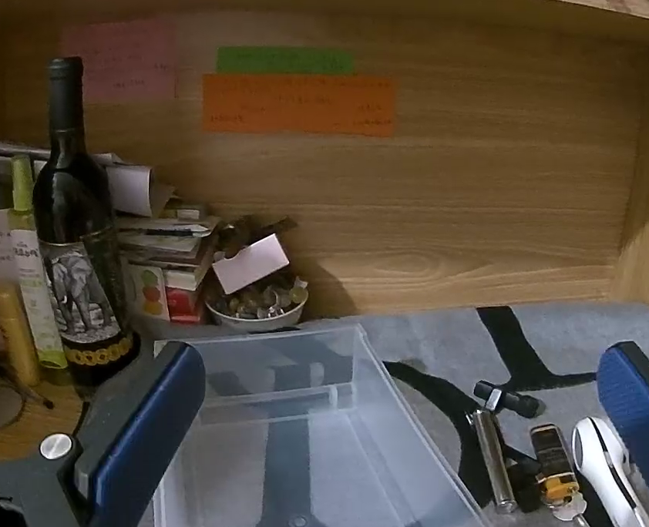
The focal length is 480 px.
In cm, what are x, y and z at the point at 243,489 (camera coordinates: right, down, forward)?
(-6.3, 16.1, 30.9)

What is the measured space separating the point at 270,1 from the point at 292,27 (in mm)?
74

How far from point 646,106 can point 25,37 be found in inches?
29.86

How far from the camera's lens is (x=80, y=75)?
1.007 ft

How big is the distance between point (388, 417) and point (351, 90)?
328mm

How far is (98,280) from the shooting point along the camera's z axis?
34.7 centimetres

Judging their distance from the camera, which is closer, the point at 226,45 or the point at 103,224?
the point at 103,224

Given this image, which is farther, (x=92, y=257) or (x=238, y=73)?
(x=238, y=73)

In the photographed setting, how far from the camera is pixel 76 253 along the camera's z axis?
329 millimetres

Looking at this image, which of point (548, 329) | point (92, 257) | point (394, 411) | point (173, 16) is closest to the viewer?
point (394, 411)

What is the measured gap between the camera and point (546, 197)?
0.523 meters

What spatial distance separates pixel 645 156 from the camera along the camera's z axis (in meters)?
0.478

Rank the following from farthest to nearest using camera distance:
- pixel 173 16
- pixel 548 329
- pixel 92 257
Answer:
pixel 548 329
pixel 173 16
pixel 92 257

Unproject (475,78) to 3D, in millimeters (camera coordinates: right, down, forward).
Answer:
(161, -200, 466)

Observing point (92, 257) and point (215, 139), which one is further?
point (215, 139)

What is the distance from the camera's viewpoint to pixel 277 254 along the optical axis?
46.6 centimetres

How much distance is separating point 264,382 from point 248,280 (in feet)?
0.418

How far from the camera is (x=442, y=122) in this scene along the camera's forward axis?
0.488 metres

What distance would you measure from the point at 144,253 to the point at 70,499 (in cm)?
36.9

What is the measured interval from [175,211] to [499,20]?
378 millimetres

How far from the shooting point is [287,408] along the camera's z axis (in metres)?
0.383

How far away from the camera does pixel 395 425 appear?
307 millimetres

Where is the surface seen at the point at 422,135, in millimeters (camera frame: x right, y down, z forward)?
(104, -139, 493)
